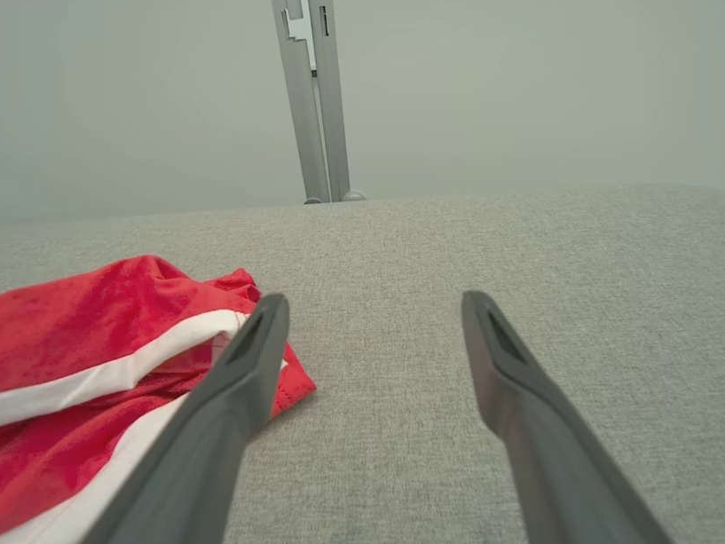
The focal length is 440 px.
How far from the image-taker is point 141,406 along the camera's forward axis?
19.2 centimetres

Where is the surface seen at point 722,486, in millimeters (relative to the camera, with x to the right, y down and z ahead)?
(137, 82, 163)

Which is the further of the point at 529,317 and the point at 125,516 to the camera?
the point at 529,317

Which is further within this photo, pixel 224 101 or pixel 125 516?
pixel 224 101

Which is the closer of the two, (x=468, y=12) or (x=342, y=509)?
(x=342, y=509)

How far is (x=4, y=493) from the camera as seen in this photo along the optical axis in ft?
0.512

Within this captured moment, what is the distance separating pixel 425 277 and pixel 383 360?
7.7cm

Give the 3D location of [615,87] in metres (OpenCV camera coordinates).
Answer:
(0.346, -0.252, 0.593)

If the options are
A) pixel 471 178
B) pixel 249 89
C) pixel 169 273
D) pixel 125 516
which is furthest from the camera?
pixel 471 178

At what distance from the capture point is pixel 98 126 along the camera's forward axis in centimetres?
63.7

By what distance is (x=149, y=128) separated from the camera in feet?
2.096

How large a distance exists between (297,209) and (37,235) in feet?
0.767

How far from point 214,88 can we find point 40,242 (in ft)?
1.109

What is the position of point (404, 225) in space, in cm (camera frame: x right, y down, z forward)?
(3.3, -3.6, 34.7)

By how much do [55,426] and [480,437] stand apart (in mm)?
177

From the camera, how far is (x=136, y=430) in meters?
0.182

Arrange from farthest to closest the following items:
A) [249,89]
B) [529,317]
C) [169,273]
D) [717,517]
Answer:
[249,89] > [529,317] > [169,273] > [717,517]

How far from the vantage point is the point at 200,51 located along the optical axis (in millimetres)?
579

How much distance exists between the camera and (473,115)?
624 millimetres

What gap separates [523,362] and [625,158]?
0.694 m

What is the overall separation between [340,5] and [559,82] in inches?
12.22

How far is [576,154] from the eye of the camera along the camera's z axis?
2.131 feet

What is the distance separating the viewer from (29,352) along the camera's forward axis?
0.177 meters
